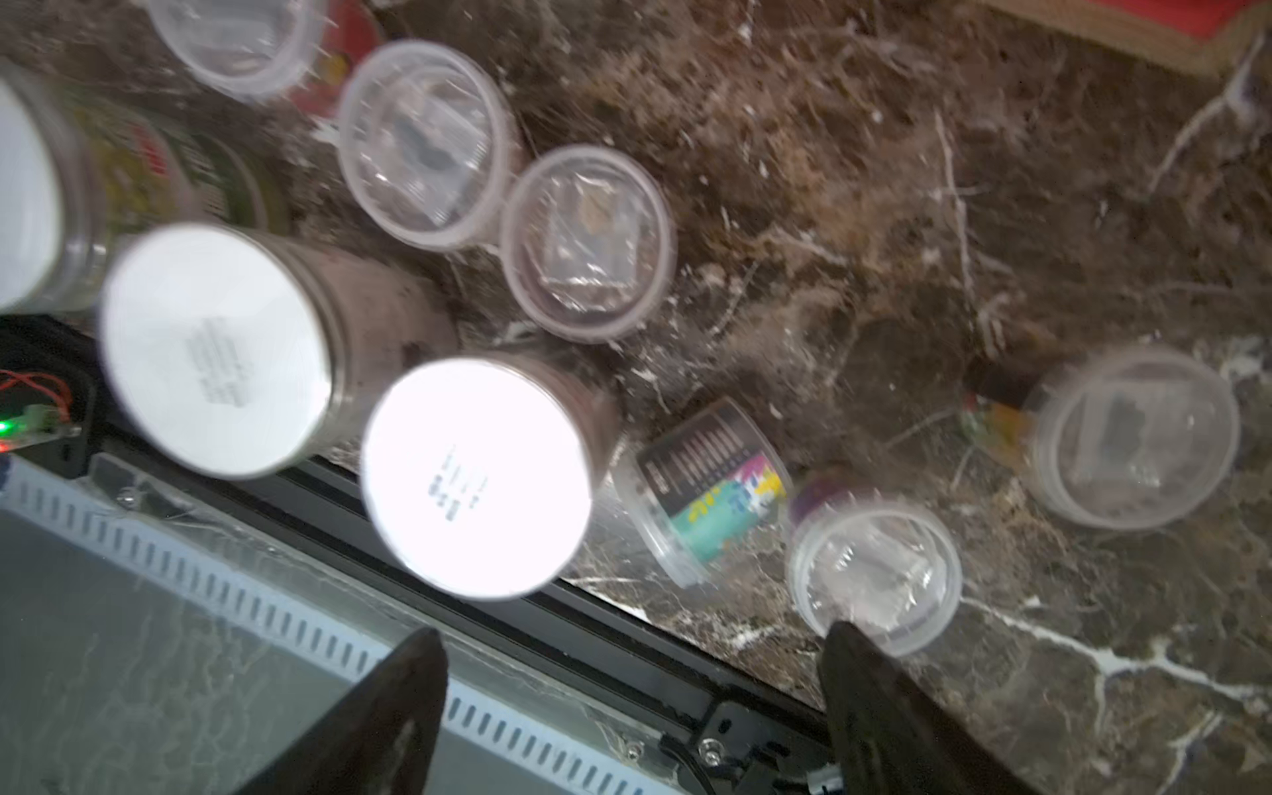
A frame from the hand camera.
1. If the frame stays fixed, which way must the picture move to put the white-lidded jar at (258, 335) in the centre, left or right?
right
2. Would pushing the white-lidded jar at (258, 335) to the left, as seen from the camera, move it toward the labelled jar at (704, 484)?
no
